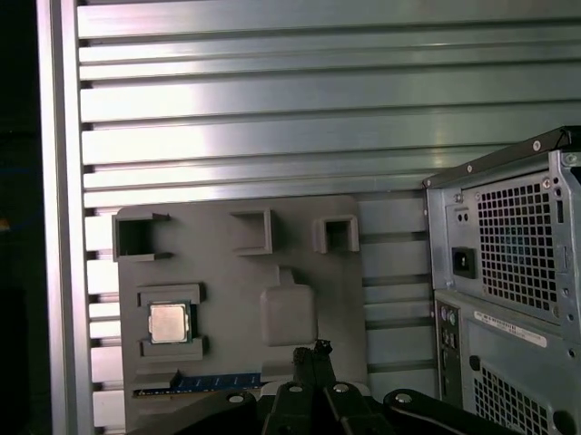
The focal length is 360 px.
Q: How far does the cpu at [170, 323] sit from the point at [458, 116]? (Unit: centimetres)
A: 32.6 cm.
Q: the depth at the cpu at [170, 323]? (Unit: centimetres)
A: 31.0 cm.
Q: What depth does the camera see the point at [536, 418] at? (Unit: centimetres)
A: 19.8 cm.
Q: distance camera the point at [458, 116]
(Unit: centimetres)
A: 34.0 cm.
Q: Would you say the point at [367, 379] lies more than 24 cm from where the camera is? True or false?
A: True.
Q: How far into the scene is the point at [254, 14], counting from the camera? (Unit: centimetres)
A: 33.9 cm.
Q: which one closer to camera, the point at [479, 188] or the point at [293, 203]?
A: The point at [479, 188].
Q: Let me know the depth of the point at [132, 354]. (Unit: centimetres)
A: 32.0 cm.
